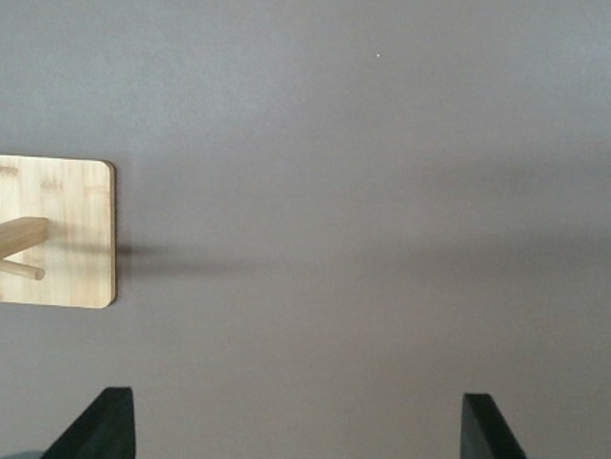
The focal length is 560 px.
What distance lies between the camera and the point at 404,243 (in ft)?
1.928

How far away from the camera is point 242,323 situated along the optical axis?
61.6cm

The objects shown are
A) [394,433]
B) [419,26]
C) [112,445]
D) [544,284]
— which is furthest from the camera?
[394,433]

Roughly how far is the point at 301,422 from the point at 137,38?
448mm

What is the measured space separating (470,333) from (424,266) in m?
0.090

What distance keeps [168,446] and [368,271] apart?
308 millimetres

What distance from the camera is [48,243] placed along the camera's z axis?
0.607 m

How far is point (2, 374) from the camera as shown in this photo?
64.9 cm

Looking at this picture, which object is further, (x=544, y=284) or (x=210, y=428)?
(x=210, y=428)

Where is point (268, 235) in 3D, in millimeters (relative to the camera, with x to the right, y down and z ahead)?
(-39, 6, 596)

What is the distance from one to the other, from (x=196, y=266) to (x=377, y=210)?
0.203m

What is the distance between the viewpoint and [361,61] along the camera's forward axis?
1.827 feet

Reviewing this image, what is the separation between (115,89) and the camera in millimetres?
580

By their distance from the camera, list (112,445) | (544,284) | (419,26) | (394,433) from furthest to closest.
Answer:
(394,433) > (544,284) > (419,26) > (112,445)

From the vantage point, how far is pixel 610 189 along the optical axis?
562mm

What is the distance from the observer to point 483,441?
12.6cm

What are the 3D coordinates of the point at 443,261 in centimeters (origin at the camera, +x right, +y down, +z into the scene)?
(14.7, 3.4, 58.8)

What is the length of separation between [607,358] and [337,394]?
0.299m

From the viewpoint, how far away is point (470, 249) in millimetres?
583

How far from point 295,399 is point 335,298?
0.412ft

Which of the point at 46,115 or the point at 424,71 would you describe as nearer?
the point at 424,71

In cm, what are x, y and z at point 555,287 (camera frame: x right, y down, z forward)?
(26.8, 6.2, 58.4)

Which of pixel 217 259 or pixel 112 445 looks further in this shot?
pixel 217 259
